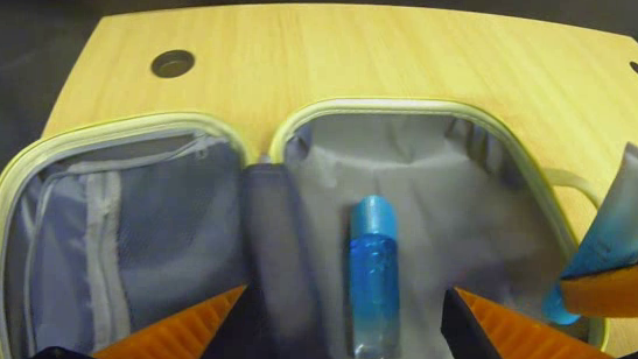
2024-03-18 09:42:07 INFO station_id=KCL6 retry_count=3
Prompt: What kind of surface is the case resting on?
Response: It is resting on a light, wood-look tabletop.

Prompt: How far back from the blue bottle at (372,276) is the suitcase at (414,166) along the optical axis? Answer in a sentence.
Response: In this image, the suitcase at (414,166) is behind the blue bottle at (372,276) by roughly 11.1 centimeters.

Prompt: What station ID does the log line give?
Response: The station ID is KCL6.

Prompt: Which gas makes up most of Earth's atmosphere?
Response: Nitrogen makes up most of Earth's atmosphere.

Prompt: Estimate the camera's range to pixel (244,212). Answer in a sentence.
Response: From the lens, pixel (244,212) is about 26.0 centimeters away.

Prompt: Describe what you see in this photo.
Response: An open case with a grey lining and pale yellow edges lies on a light wood-look table. A blue bottle-shaped item sits inside one half, and the other half has a mesh pocket with a zip. Orange gripper fingers show at the bottom, and a pale blue item is next to another orange piece at the right edge.

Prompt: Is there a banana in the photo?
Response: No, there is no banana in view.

